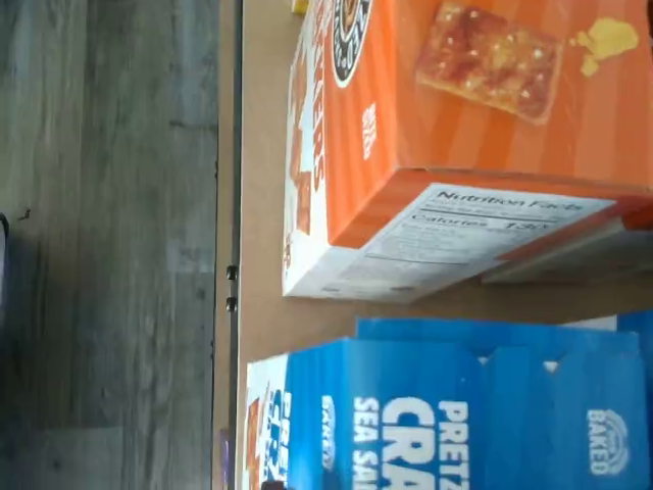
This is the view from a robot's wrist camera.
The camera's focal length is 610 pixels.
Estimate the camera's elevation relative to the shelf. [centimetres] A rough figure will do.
It's 33 centimeters up.
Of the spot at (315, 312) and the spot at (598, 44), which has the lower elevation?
The spot at (315, 312) is lower.
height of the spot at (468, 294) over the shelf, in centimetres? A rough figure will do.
Its height is 0 centimeters.
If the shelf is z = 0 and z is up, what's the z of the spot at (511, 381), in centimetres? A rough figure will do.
It's 21 centimeters up.
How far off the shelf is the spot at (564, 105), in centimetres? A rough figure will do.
Its height is 21 centimeters.
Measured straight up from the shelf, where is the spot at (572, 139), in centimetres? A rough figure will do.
It's 21 centimeters up.
